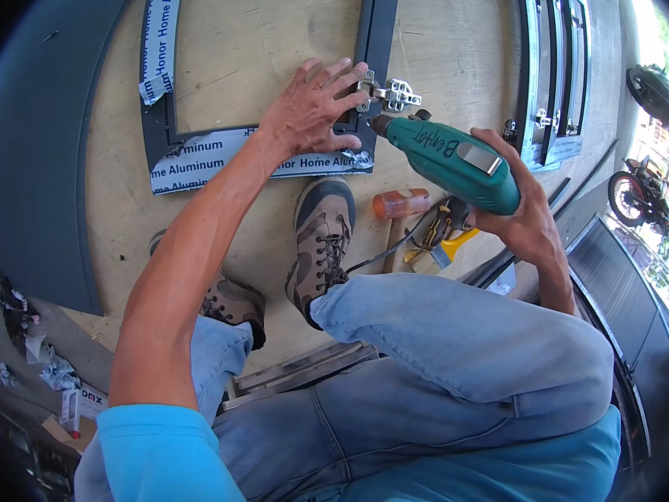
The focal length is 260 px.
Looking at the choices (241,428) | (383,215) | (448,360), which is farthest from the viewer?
(383,215)

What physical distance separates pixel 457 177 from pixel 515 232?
72mm

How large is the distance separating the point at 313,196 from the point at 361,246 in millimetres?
171

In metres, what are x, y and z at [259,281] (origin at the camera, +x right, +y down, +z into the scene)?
(-0.140, 0.058, 0.465)

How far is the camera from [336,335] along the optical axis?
0.368 metres

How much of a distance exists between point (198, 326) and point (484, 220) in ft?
1.239

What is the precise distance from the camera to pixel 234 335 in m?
0.340

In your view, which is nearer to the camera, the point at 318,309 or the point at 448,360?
the point at 448,360

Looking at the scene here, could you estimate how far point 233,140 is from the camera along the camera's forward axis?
28.7 cm

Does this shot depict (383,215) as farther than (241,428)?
Yes

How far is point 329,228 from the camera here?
0.374m

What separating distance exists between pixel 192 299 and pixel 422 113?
0.277m

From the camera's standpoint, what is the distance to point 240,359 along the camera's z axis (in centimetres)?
34.5

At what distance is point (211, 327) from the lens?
0.329m

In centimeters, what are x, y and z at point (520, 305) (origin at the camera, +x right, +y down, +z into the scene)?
(16.9, 5.1, 18.5)

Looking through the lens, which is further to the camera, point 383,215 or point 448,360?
point 383,215

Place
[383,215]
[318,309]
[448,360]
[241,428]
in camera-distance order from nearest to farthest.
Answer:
[448,360]
[241,428]
[318,309]
[383,215]

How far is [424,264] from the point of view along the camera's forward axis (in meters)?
0.567

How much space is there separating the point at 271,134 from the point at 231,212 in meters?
0.113

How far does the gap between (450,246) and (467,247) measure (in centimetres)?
12.5

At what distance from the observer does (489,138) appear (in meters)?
0.178

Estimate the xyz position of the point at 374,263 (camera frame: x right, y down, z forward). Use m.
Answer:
(0.086, 0.028, 0.542)

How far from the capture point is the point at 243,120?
0.288 m
